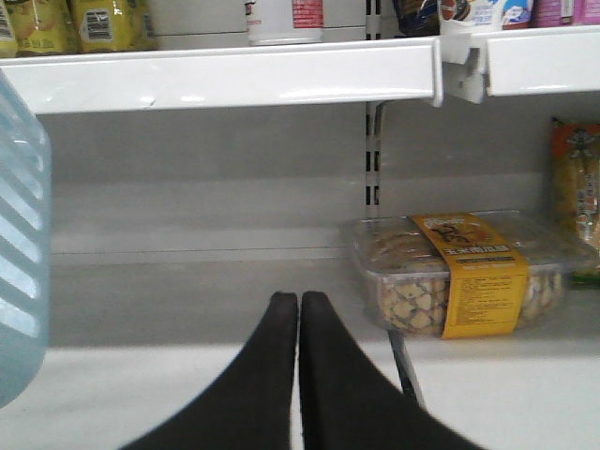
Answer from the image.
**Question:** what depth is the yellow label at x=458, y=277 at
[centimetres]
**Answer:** Approximately 43.5 cm.

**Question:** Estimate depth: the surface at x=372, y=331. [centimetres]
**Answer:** 50.0 cm, roughly.

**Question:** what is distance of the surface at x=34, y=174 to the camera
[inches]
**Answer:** Approximately 8.9 in.

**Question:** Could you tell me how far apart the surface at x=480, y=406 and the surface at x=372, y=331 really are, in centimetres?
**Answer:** approx 13.6 cm

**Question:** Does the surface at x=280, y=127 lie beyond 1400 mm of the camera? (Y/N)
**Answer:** N

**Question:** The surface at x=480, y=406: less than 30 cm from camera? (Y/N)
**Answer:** N

